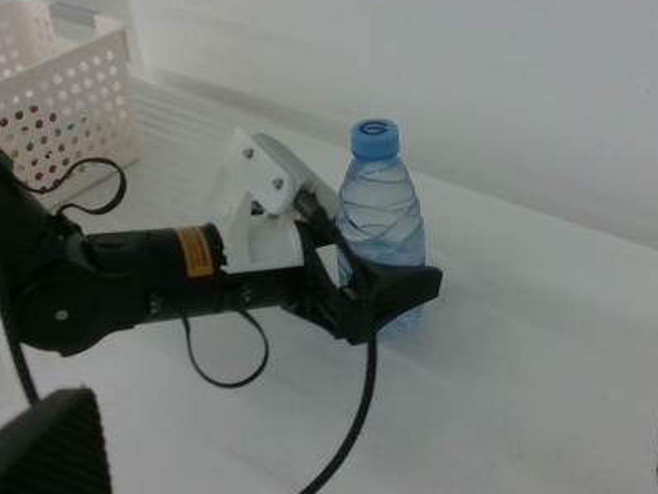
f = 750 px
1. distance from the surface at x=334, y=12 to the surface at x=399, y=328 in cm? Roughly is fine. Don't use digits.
Thirty-six centimetres.
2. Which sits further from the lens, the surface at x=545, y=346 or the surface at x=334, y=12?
The surface at x=334, y=12.
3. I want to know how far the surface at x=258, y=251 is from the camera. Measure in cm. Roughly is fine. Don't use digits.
Forty-five centimetres.
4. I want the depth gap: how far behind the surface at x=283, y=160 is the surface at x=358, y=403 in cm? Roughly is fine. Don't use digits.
Eight centimetres.
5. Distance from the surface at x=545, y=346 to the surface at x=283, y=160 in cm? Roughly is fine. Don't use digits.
Twenty-six centimetres.
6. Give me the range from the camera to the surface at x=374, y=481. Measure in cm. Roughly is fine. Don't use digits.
Forty-seven centimetres.
